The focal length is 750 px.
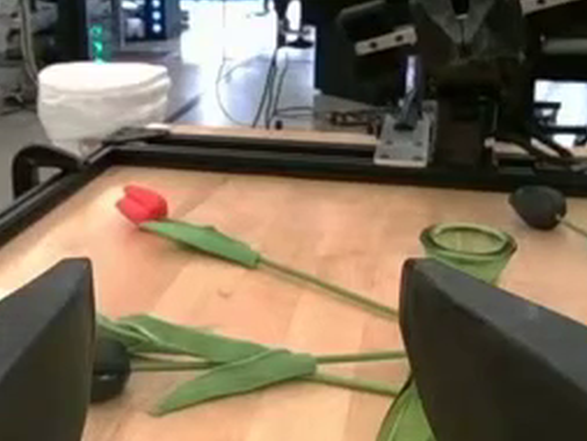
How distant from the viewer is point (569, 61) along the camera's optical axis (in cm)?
119.3

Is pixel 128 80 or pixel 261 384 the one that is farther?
pixel 128 80

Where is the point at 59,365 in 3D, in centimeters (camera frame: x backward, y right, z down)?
(-8.3, -2.6, 1.6)

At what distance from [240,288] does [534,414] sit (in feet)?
1.554

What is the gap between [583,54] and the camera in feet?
3.885

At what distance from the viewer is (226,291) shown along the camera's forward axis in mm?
543

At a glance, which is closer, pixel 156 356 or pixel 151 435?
pixel 151 435

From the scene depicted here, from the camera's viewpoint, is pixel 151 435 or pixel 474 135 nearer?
pixel 151 435

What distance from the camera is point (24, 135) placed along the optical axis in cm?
420.5

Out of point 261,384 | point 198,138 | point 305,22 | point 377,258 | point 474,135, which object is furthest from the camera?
point 305,22

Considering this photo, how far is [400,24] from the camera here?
2.043ft

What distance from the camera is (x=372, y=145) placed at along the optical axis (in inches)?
32.80

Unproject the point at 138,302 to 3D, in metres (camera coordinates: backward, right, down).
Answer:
(-0.522, -0.110, 0.058)

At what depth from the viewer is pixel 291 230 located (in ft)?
2.129

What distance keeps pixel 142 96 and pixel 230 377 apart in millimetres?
2230

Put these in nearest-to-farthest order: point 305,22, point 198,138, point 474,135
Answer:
point 474,135 < point 198,138 < point 305,22

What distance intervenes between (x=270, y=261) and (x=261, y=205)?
0.130m

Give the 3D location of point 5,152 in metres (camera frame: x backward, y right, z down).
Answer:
(-3.912, -1.568, -0.370)

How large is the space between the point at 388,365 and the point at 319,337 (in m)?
0.050

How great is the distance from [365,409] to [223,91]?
423.7cm

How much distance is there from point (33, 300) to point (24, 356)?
1.5 centimetres

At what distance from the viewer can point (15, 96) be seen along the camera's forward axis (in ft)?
15.264

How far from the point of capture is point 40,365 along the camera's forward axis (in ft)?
0.250
